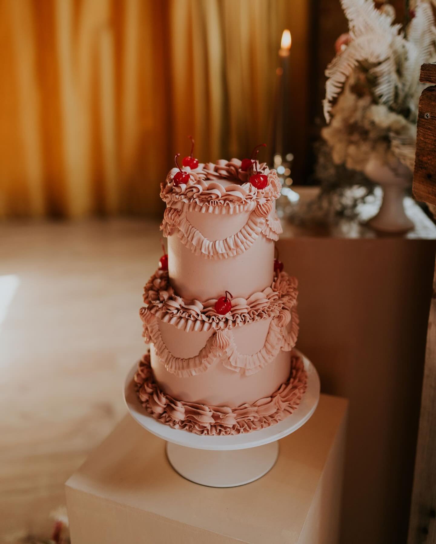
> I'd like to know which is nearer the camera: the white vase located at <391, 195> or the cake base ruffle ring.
Pretty sure it's the cake base ruffle ring.
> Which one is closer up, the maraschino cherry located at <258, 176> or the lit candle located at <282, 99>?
The maraschino cherry is closer to the camera.
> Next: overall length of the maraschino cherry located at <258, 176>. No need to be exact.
About 44 mm.
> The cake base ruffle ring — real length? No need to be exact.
Best guess, 192 mm.
